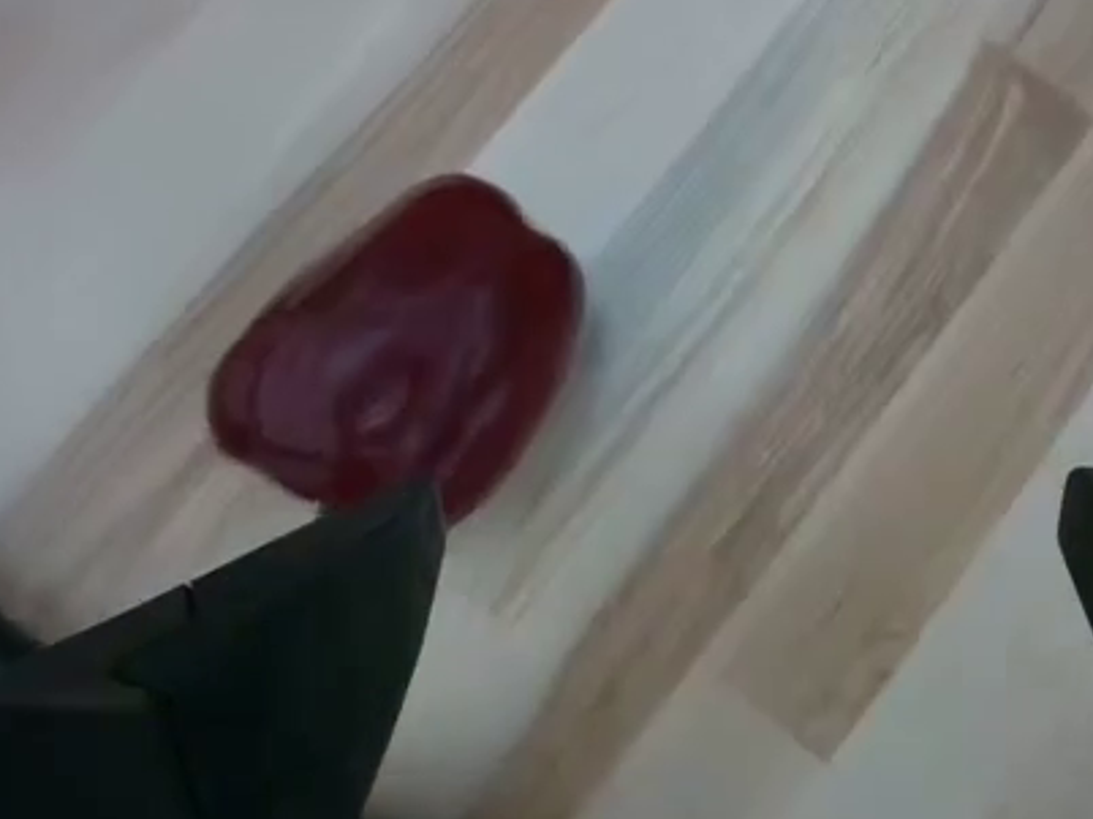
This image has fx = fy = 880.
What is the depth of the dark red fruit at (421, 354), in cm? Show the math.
Physical size: about 7.6 cm
Edge pixels: (291, 493), (537, 231)
Size in pixels = sqrt((537 - 291)^2 + (493 - 231)^2) = 359 px
Distance = focal length * physical size / size in pixels = 880 * 7.6 / 359 = 18.6 cm
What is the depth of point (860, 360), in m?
0.243
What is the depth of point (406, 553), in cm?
9.5
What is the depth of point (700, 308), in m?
0.242
